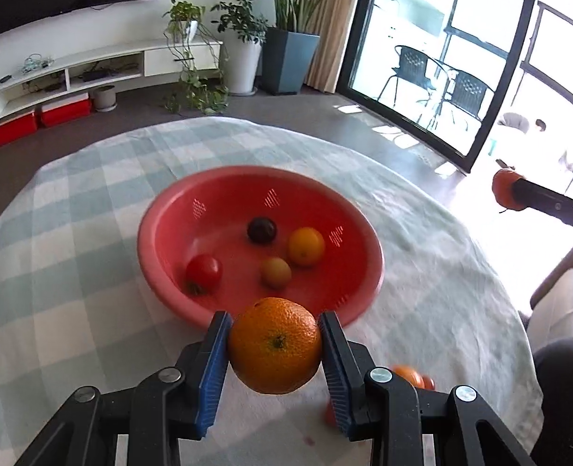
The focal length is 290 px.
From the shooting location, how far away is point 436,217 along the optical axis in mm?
406

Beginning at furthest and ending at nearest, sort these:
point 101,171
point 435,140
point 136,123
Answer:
point 435,140, point 136,123, point 101,171

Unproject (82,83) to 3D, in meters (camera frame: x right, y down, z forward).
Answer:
(-1.283, -0.980, 1.322)

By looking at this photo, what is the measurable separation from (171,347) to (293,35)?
2225 millimetres

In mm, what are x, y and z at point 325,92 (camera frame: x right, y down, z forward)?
(371, -1302, 2464)

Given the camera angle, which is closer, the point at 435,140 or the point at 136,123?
the point at 136,123

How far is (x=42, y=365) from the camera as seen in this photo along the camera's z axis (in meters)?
0.147

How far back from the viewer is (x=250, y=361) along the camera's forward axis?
0.096m

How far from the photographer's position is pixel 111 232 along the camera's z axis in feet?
0.873

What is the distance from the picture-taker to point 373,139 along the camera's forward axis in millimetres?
1853

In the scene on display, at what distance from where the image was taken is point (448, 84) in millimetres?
1937

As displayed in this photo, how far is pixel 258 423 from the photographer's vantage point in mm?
170

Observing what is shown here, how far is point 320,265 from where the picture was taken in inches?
10.82

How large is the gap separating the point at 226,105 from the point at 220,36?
571 mm

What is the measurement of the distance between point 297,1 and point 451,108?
150.6cm

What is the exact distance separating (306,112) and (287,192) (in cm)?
187.9

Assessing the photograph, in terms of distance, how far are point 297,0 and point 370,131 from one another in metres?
1.147

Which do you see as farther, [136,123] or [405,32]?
[405,32]

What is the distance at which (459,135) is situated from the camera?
2.048 metres

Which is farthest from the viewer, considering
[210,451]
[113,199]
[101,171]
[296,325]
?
[101,171]

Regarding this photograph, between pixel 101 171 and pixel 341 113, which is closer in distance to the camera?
pixel 101 171

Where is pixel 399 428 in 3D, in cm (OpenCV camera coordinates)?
(2.7, 4.5, 5.2)

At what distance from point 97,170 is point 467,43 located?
2.743m
